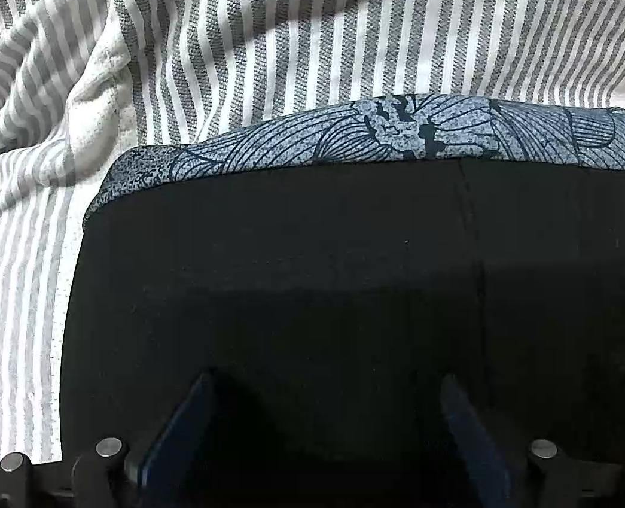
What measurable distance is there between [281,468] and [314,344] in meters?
0.039

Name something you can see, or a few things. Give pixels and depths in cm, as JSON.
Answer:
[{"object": "black pants", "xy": [359, 321], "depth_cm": 11.1}, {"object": "blue-grey patterned waistband", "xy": [383, 130], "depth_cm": 12.8}]

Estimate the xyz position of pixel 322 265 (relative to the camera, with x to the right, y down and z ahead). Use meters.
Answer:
(0.003, 0.004, 0.117)

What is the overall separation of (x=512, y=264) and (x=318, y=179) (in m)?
0.073

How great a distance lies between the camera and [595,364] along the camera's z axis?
0.321 feet

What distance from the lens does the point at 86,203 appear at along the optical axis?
224 millimetres

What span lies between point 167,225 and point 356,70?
0.149 meters

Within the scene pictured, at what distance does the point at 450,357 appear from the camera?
0.104 metres

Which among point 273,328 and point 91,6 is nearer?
point 273,328

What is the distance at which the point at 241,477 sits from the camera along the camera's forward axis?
0.096m

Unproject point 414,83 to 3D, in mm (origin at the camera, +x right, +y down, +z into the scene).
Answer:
(63, -108, 210)

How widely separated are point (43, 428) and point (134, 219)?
15.3 cm

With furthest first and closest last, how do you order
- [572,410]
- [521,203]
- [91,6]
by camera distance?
[91,6] → [521,203] → [572,410]

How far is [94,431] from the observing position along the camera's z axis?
0.104m

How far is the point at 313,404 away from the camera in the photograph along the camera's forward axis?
10.2 centimetres

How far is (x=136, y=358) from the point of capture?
114 mm

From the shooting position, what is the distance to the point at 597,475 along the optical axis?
5.0 cm

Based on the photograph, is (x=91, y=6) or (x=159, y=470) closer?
(x=159, y=470)
